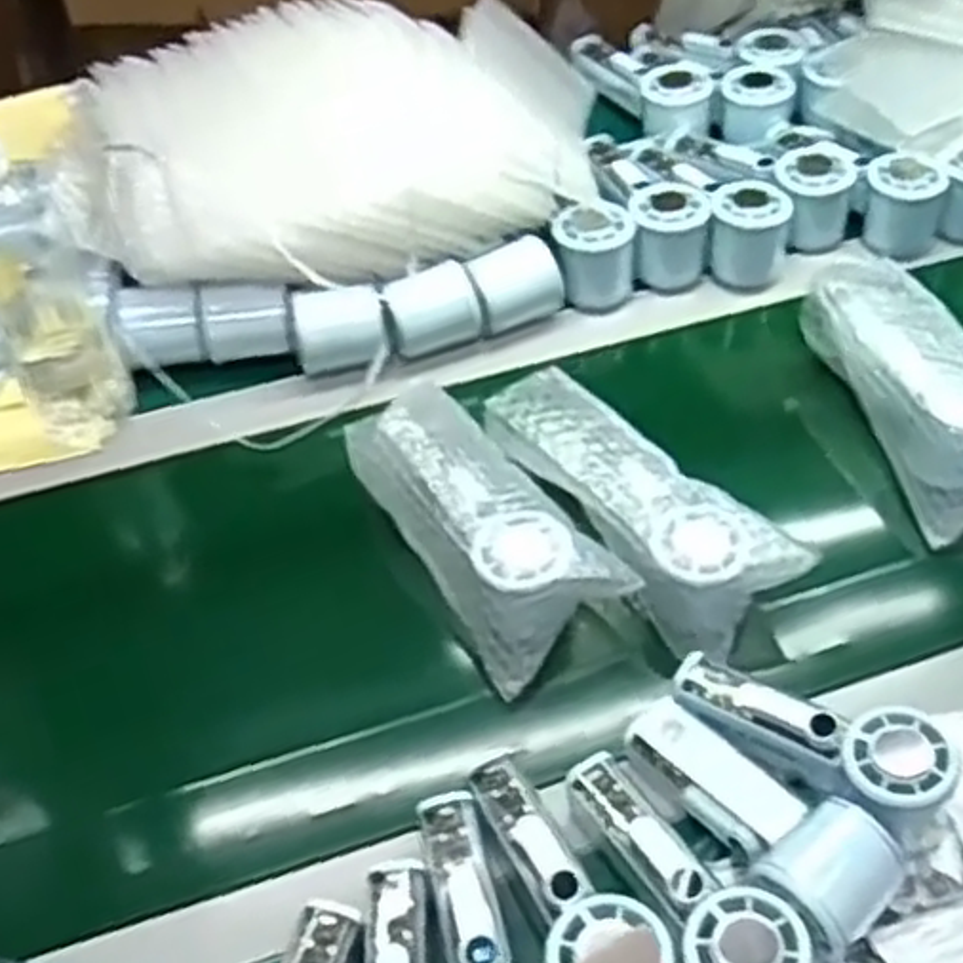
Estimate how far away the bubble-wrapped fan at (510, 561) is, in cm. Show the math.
Endpoints: (352, 423), (554, 647)
Actual size ≈ 18.4 cm
Size in the image = sqrt((554 - 352)^2 + (647 - 423)^2) = 302 px
Focal length ≈ 1170 px
Depth = focal length * actual size / size in the image = 1170 * 18.4 / 302 = 71.3 cm
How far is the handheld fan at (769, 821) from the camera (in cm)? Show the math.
Endpoints: (652, 703), (882, 912)
Actual size ≈ 16.3 cm
Size in the image = sqrt((882 - 652)^2 + (912 - 703)^2) = 311 px
Depth = focal length * actual size / size in the image = 1170 * 16.3 / 311 = 61.3 cm
